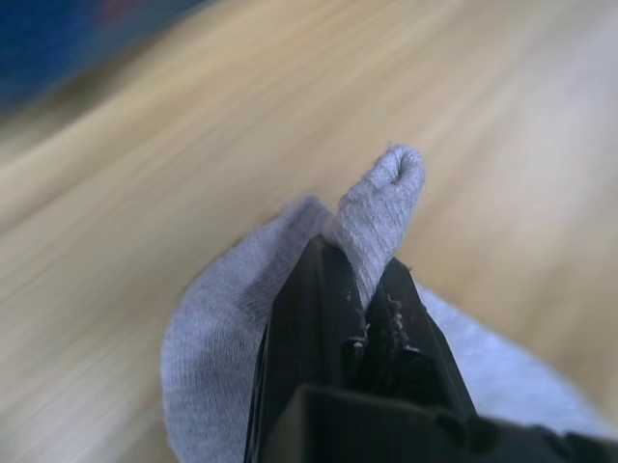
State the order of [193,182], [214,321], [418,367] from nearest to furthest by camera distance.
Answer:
[418,367] → [214,321] → [193,182]

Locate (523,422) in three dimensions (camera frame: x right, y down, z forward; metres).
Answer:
(0.065, 0.057, 0.112)

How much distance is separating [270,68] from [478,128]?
0.095m

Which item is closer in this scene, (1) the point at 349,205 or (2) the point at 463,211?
(1) the point at 349,205

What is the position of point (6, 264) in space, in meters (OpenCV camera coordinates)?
(-0.096, 0.011, 0.119)

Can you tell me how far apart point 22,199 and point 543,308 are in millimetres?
187

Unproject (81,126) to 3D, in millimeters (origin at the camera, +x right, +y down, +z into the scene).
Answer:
(-84, -39, 139)

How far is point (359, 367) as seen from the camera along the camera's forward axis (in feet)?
0.209

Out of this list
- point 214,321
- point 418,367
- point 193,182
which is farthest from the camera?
point 193,182

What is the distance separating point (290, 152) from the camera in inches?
5.85

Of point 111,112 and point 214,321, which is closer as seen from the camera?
point 214,321

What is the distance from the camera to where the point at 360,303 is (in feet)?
0.212

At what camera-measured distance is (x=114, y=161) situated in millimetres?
136

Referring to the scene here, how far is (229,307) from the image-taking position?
3.87 inches

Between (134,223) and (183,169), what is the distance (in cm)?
2.6

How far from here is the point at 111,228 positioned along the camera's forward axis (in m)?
0.127

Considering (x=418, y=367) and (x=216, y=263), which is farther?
(x=216, y=263)

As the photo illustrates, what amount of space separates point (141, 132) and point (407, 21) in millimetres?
137

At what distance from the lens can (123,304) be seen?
11.7 centimetres

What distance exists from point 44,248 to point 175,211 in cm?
4.3

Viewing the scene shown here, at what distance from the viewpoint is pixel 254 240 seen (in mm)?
110

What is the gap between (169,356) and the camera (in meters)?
0.093
